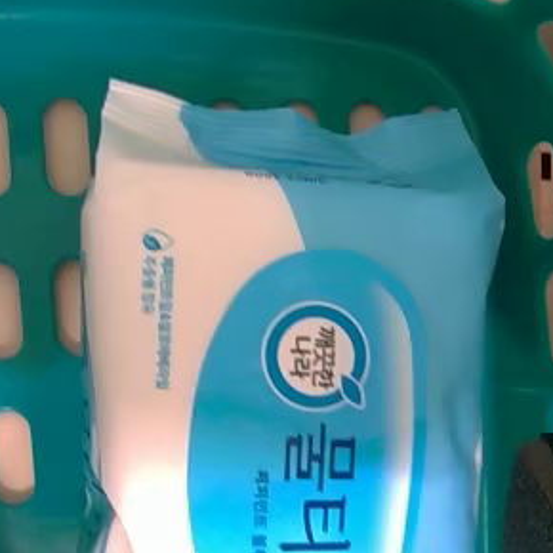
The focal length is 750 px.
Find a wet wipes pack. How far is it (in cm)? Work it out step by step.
Position in the image: (286, 273)
Endpoints: (89, 439), (477, 468)
Size in the image = sqrt((477 - 89)^2 + (468 - 439)^2) = 389 px
Actual size ≈ 7.8 cm
Distance from the camera = focal length * actual size / size in the image = 750 * 7.8 / 389 = 15.0 cm
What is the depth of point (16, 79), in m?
0.173
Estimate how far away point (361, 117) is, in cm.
18.9
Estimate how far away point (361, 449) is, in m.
0.143
